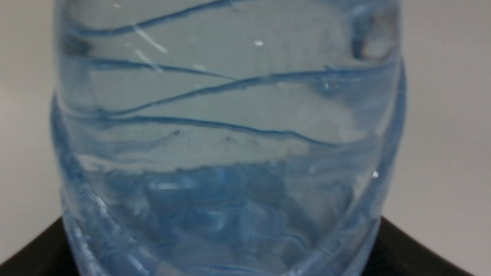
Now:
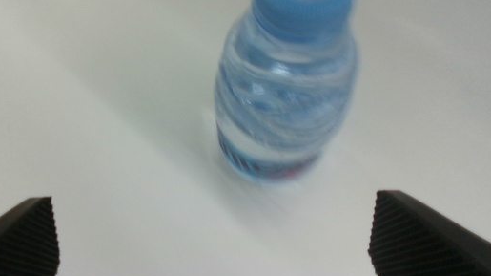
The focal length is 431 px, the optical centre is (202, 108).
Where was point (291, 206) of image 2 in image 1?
out of view
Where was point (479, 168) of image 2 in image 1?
out of view
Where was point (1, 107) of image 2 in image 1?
out of view
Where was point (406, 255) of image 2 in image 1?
on the gripper
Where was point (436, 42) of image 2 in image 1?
[436, 109]
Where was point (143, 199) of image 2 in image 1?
out of view
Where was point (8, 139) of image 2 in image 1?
out of view
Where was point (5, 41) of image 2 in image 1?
out of view
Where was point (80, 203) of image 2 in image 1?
out of view
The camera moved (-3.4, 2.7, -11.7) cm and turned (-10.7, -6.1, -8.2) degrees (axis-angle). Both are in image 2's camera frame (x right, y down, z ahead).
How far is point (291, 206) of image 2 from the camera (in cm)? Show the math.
Match in image 1: out of view, so can't triangulate
Depth ≈ 25.8 cm
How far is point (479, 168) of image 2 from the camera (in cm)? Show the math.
Match in image 1: out of view, so can't triangulate
Depth ≈ 26.0 cm
